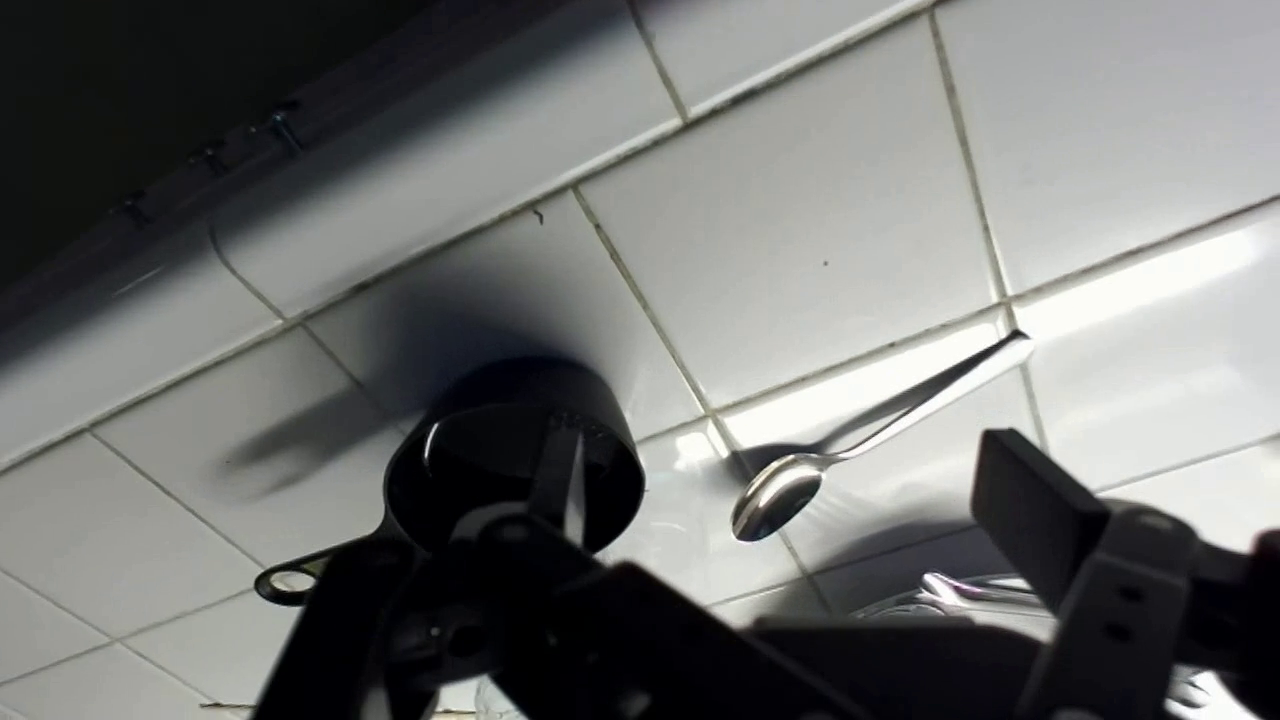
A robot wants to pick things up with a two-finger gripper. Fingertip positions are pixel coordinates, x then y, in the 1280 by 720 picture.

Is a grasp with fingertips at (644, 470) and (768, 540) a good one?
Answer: No

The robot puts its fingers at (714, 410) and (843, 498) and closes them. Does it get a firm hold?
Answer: No

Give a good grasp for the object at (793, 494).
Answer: [[721, 460], [814, 525]]

